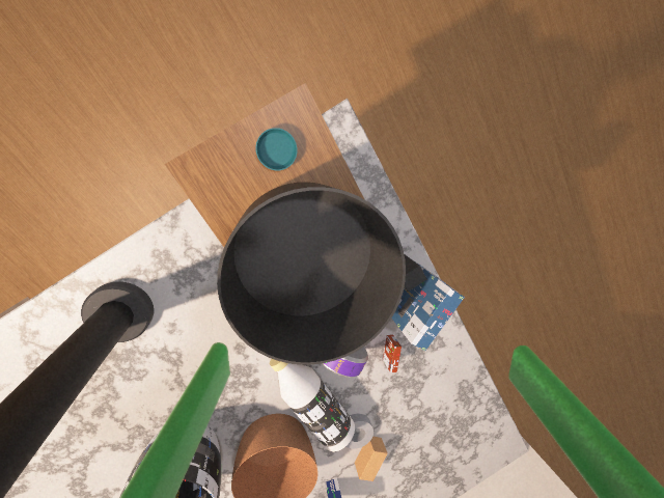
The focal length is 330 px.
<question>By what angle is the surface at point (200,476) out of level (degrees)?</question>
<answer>90</answer>
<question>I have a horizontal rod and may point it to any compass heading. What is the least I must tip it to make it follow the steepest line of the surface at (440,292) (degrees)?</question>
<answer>89</answer>
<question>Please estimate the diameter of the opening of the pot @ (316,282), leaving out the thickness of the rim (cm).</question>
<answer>22.7</answer>
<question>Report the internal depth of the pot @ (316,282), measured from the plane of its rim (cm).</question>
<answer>12.2</answer>
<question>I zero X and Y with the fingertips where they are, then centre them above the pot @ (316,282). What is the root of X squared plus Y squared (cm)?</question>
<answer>8.9</answer>
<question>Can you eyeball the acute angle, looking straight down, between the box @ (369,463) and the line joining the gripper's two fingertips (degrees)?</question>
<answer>68</answer>
